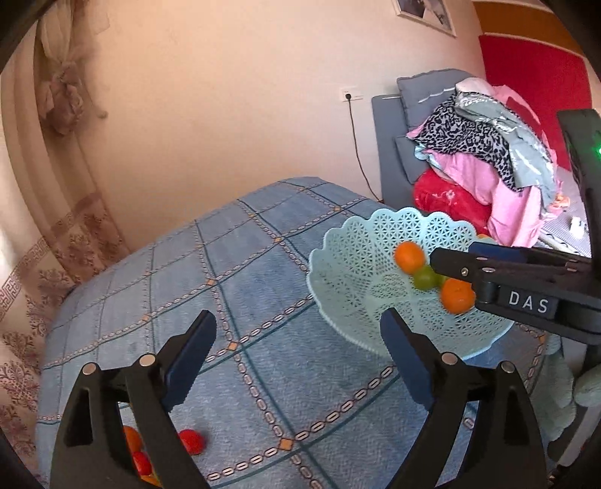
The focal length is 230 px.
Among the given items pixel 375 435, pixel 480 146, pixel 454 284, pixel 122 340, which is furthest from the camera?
pixel 480 146

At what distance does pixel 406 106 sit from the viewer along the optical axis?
3.870ft

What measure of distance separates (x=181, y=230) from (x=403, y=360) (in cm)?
56.6

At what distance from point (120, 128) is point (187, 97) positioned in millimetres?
363

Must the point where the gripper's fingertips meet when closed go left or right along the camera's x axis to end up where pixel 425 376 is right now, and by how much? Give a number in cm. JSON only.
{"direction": "right", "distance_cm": 4.5}

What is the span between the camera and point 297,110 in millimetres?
1123

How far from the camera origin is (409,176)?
1345 millimetres

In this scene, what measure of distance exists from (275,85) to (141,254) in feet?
3.468

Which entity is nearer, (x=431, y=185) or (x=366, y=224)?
(x=366, y=224)

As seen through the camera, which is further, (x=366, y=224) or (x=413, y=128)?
(x=413, y=128)

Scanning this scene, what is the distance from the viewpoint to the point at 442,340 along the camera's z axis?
0.559 feet

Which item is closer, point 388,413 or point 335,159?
point 388,413

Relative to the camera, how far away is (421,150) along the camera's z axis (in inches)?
46.78

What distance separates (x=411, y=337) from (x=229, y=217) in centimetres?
47.8

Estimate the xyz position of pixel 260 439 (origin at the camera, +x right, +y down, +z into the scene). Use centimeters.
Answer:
(-3.4, 16.9, 15.1)

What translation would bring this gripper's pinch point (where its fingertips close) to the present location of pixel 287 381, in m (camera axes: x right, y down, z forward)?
(-0.010, 0.093, 0.066)

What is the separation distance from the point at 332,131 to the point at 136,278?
1.291m

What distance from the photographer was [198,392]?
19.6 centimetres

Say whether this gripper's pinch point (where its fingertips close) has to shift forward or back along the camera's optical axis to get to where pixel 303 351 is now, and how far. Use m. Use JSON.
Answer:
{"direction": "forward", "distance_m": 0.089}

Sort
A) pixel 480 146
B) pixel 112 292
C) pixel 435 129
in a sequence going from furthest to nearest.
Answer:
pixel 435 129
pixel 480 146
pixel 112 292

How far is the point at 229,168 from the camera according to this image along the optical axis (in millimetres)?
1115

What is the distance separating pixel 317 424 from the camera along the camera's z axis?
0.156 meters

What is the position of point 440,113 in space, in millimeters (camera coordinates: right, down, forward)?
(926, -873, 1100)

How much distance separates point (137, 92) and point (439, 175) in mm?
1713

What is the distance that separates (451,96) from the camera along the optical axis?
3.540ft

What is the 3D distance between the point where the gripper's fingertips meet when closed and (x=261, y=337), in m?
0.136

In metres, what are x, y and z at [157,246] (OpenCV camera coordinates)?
(-0.341, -0.006, 0.488)
